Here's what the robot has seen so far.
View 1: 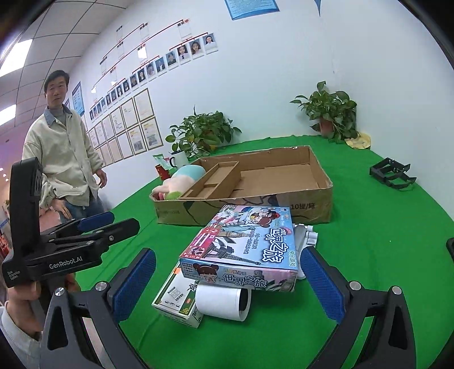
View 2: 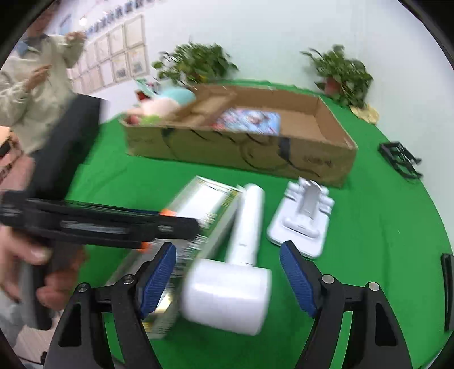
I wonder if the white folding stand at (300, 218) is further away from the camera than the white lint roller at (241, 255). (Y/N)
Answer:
Y.
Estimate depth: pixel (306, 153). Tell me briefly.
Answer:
That's 24.1 cm.
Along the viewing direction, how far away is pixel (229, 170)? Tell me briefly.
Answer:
Around 30.5 cm.
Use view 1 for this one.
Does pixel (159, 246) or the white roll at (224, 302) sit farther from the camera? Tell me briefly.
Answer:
That would be pixel (159, 246).
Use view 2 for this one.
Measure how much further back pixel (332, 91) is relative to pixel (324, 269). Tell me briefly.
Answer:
Roughly 60.9 cm farther from the camera.
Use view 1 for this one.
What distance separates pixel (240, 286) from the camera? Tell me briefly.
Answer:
I'd estimate 17.2 cm.
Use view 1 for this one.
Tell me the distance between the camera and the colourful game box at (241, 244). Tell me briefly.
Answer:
20.2 cm or so.
